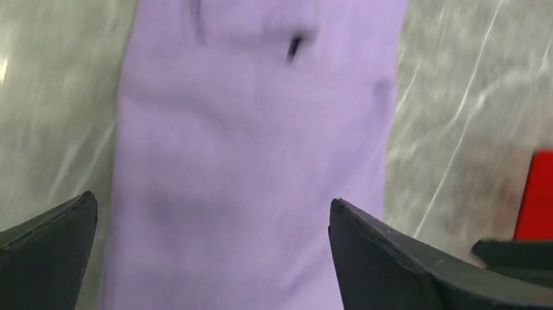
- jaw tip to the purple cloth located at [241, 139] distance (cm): 13
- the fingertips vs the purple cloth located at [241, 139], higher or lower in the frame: lower
